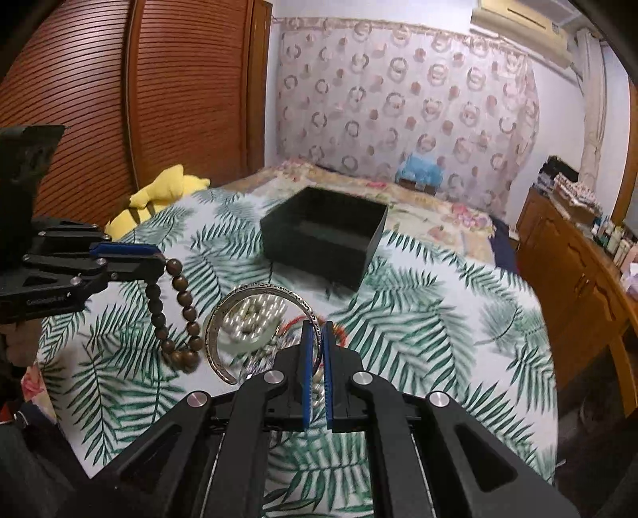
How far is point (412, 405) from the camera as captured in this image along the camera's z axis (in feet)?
0.228

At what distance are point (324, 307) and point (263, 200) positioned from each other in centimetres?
28.0

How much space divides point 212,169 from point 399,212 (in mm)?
981

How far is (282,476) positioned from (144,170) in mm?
1084

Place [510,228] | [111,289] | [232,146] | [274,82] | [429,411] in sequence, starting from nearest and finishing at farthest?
[429,411], [111,289], [232,146], [510,228], [274,82]

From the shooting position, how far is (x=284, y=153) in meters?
2.244

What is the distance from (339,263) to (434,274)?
142mm

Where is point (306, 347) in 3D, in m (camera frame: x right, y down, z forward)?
(-0.005, 0.032, 0.097)

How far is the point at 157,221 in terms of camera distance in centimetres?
38.0

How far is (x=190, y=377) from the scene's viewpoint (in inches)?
7.14

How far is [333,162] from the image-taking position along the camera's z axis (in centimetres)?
210.0

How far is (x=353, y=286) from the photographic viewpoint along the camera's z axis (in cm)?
27.5

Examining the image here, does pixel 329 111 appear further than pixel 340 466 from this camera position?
Yes

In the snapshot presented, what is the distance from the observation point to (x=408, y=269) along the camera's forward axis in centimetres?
31.2

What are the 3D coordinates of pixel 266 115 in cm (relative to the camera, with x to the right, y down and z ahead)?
(-50.2, -150.5, 203.0)

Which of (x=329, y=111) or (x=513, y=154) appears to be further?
(x=329, y=111)

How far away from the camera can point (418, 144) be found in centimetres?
171.2
